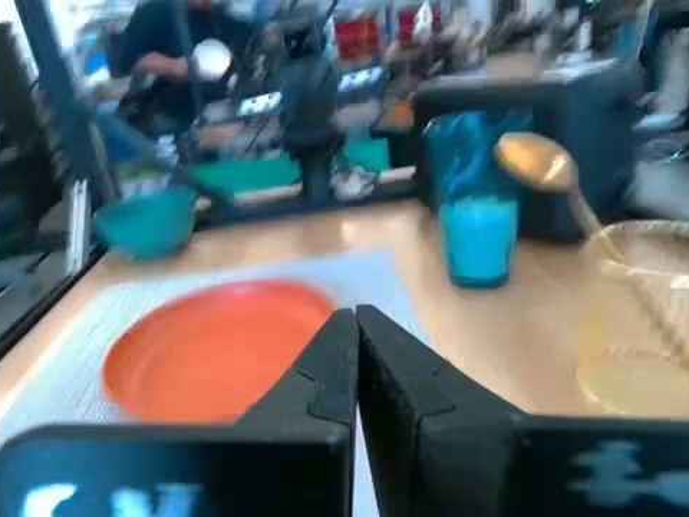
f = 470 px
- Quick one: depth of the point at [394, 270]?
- About 53 cm.
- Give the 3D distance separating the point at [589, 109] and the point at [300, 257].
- About 35 cm.
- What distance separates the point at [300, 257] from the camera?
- About 60 cm.
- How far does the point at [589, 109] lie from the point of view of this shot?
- About 48 cm.
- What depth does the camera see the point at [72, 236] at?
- About 69 cm.
